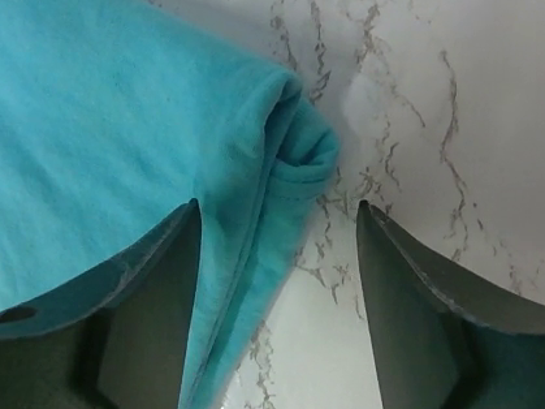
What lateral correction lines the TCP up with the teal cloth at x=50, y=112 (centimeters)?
7.5 centimetres to the left.

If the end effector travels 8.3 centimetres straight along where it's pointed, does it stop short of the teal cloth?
No.

